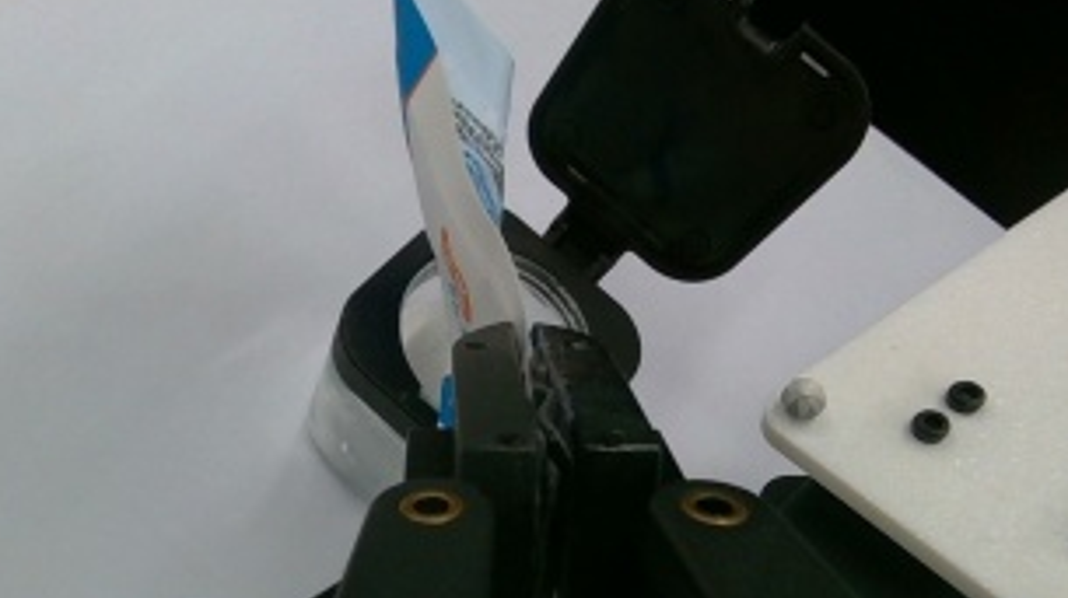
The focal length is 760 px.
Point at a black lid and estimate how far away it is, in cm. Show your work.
Location: (702, 117)
Edges: (578, 34), (796, 209)
Apparent size = √((796 − 578)² + (209 − 34)²) = 280 px
True size ≈ 7.4 cm
Depth = focal length × true size / apparent size = 760 × 7.4 / 280 = 20.1 cm
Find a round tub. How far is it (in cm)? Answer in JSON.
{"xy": [383, 393], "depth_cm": 19.7}
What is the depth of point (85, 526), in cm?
23.8
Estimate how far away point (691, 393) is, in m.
0.325
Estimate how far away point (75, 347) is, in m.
0.259
